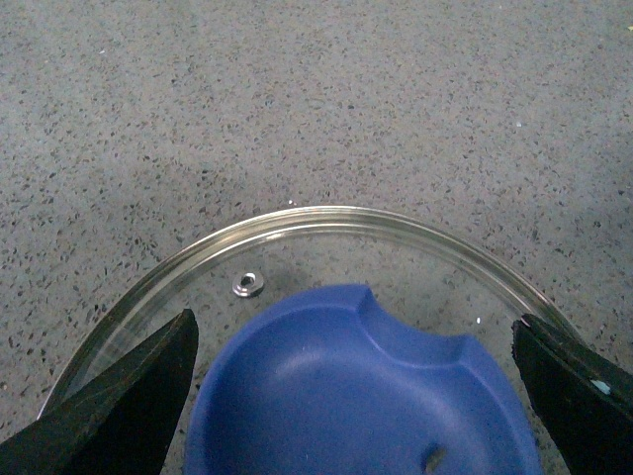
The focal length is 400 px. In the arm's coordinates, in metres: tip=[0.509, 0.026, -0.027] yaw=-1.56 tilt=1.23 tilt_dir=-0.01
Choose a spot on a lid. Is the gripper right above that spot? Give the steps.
Lid: pixel (431, 279)
Going straight down, the gripper lands at: (349, 326)
Offset right in the picture ≈ 0.033 m
Offset up in the picture ≈ 0.032 m
Picture right, in the arm's axes = (cos(yaw), sin(yaw)) = (cos(-1.56), sin(-1.56)) = (0.011, -1.000)
Picture up, in the arm's axes = (-sin(yaw), cos(yaw)) = (1.000, 0.011)
Move = offset right × picture right + offset up × picture up = 0.033 × (0.011, -1.000) + 0.032 × (1.000, 0.011) = (0.032, -0.033) m
Target = tip + move = (0.509, 0.026) + (0.032, -0.033) = (0.541, -0.007) m
Distance to move = √(0.032² + (-0.033)²) = 0.046 m
Lined up (within 0.02 m)? 0.046 ≥ 0.02, so no
